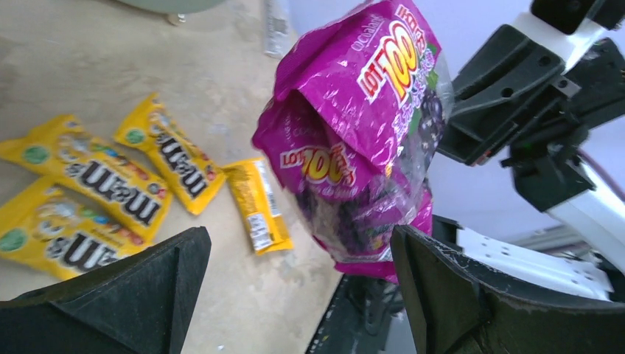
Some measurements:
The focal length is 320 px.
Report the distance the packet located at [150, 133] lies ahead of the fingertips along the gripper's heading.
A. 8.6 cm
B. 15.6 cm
B
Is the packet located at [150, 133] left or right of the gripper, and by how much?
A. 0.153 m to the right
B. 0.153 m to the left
B
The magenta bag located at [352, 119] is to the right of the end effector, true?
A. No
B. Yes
B
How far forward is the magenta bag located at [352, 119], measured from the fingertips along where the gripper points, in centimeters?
2.5 cm
